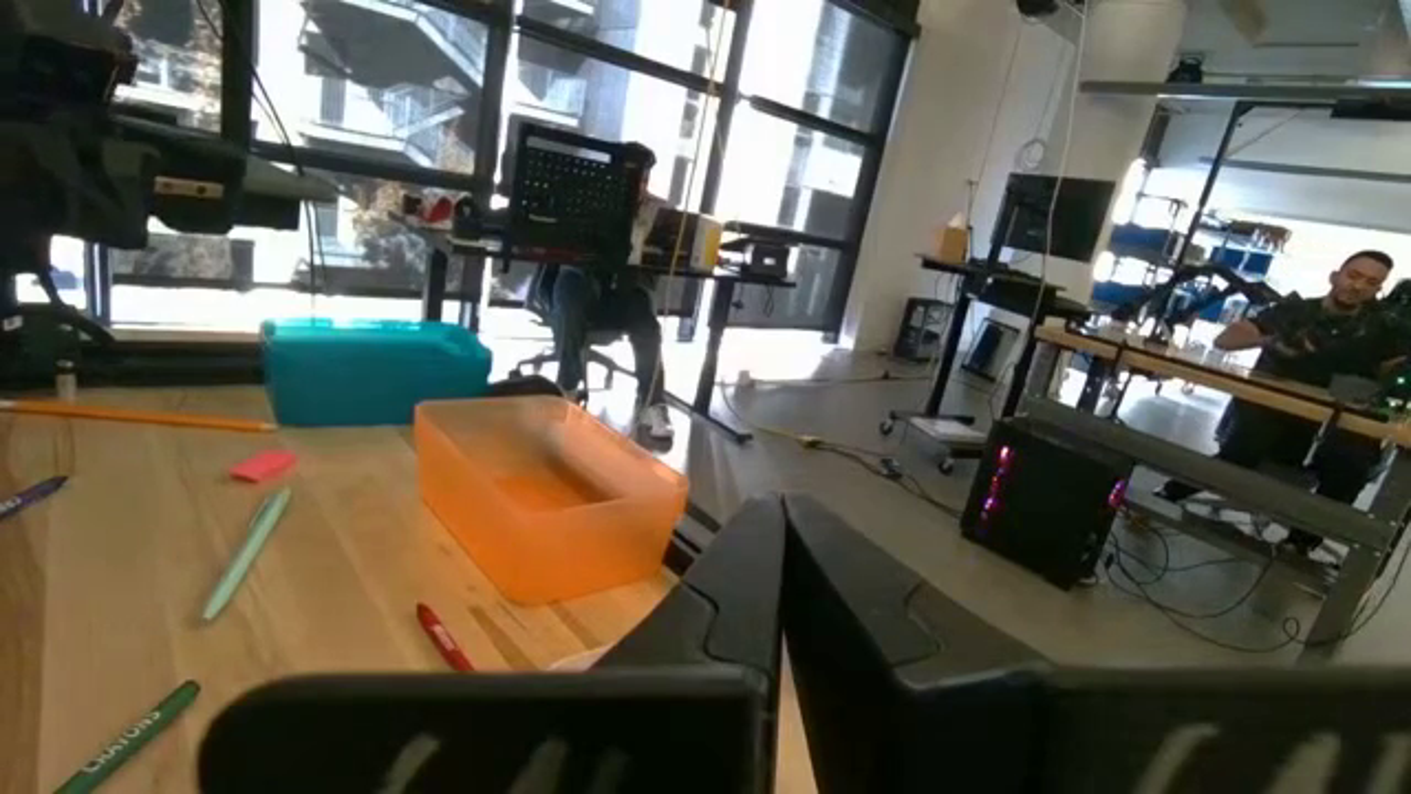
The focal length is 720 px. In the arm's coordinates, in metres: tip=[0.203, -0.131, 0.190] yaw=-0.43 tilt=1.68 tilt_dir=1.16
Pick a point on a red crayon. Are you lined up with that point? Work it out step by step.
Red crayon: at (433, 627)
Going straight down, the gripper lands: below the image
Error right in the image ≈ -0.127 m
Error up in the image ≈ 0.240 m
Image right, in the arm's axes = (cos(yaw), sin(yaw)) = (cos(-0.43), sin(-0.43)) = (0.909, -0.417)
Image up, in the arm's axes = (-sin(yaw), cos(yaw)) = (0.417, 0.909)
Move = error right * image right + error up * image up = -0.127 * (0.909, -0.417) + 0.240 * (0.417, 0.909) = (-0.015, 0.271) m
Goal = tip + move = (0.203, -0.131) + (-0.015, 0.271) = (0.188, 0.140) m
Distance to move = sqrt((-0.015)^2 + 0.271^2) = 0.271 m
Lined up (within 0.02 m)? 0.271 >= 0.02, so no
